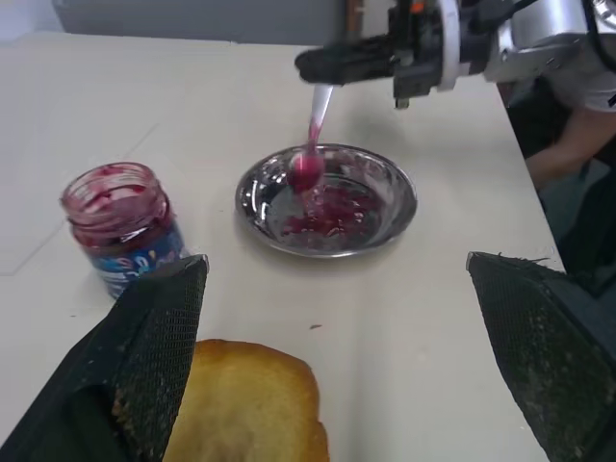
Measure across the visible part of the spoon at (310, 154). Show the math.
Physical span: about 8.8 cm
Edge pixels: (301, 193), (326, 85)
Apparent span = sqrt((326 - 301)^2 + (193 - 85)^2) = 111 px
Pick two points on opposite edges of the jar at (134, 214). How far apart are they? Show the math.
Physical span: about 5.5 cm
Edge pixels: (80, 246), (167, 196)
Apparent span = sqrt((167 - 80)^2 + (246 - 196)^2) = 100 px
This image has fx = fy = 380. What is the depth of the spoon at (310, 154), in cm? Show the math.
Distance from the camera = focal length * physical span / apparent span = 380 * 8.8 / 111 = 30.1 cm
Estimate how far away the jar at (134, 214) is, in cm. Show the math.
Distance from the camera = focal length * physical span / apparent span = 380 * 5.5 / 100 = 20.9 cm
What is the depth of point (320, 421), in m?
0.18
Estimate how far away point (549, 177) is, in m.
0.62
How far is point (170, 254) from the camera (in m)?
0.23
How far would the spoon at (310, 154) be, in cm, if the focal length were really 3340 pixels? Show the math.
Distance from the camera = focal length * physical span / apparent span = 3340 * 8.8 / 111 = 264.8 cm
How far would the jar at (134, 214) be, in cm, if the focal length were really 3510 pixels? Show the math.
Distance from the camera = focal length * physical span / apparent span = 3510 * 5.5 / 100 = 193.1 cm
